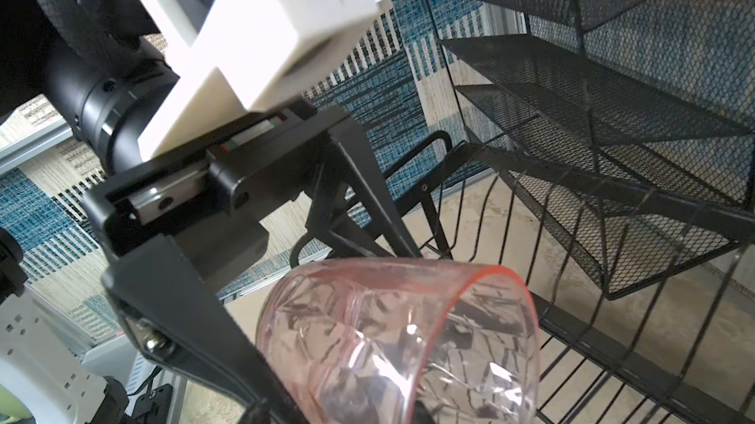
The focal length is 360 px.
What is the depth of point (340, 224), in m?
0.19
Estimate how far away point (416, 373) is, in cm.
8.5
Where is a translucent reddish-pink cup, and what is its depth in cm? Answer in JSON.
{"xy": [379, 334], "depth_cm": 9.8}
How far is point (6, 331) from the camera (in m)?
0.36
